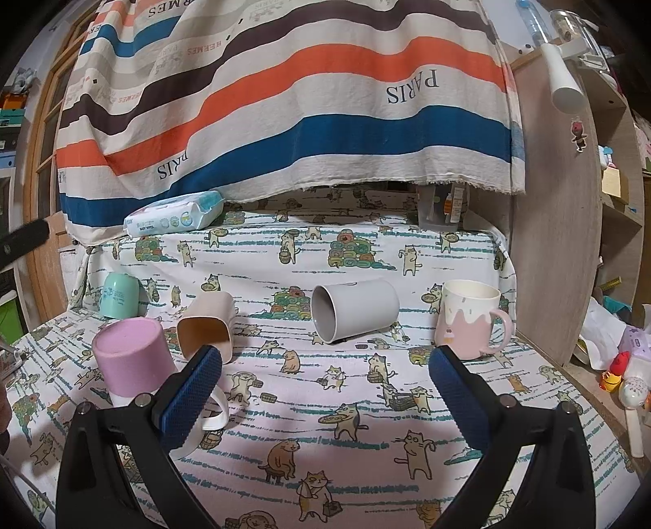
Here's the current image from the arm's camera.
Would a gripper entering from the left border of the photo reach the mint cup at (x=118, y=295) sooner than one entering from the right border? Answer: Yes.
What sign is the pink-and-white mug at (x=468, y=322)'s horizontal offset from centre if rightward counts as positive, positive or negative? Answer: Positive.
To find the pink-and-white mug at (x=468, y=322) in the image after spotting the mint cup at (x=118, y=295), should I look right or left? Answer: Right.
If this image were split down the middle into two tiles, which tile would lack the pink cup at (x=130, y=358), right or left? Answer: Right.
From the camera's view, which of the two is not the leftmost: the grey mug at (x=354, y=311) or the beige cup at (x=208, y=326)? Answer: The grey mug.
